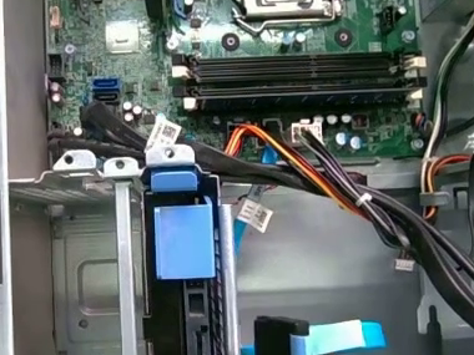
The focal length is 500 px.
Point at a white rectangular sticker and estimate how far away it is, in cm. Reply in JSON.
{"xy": [255, 214], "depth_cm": 28.3}
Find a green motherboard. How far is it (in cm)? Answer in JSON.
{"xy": [102, 33], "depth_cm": 32.2}
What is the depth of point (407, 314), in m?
0.333
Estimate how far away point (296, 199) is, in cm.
33.5
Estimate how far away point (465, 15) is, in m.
0.328
